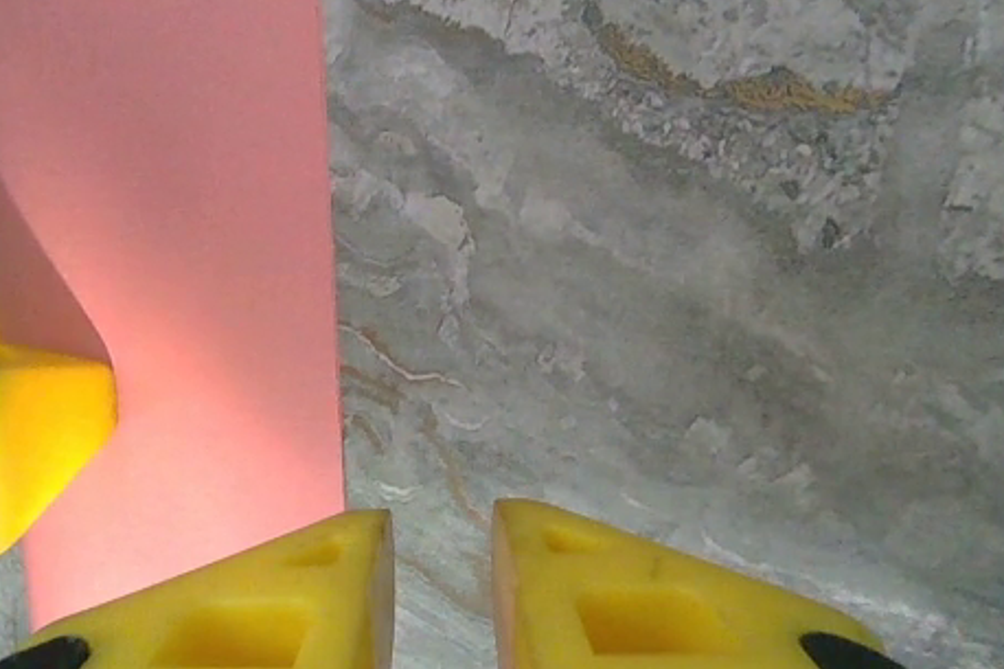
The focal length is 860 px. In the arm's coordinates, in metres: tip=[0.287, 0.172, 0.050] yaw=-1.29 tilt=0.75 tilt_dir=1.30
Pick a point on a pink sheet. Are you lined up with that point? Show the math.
Pink sheet: at (147, 36)
Spot straight below the gripper: (600, 454)
Offset right in the image ≈ -0.100 m
Offset up in the image ≈ 0.068 m
Image right, in the arm's axes = (cos(yaw), sin(yaw)) = (cos(-1.29), sin(-1.29)) = (0.277, -0.961)
Image up, in the arm's axes = (-sin(yaw), cos(yaw)) = (0.961, 0.277)
Move = offset right × image right + offset up × image up = -0.100 × (0.277, -0.961) + 0.068 × (0.961, 0.277) = (0.038, 0.115) m
Target = tip + move = (0.287, 0.172) + (0.038, 0.115) = (0.325, 0.287) m
Length of the move = √(0.038² + 0.115²) = 0.121 m
Lined up (within 0.02 m)? 0.121 ≥ 0.02, so no
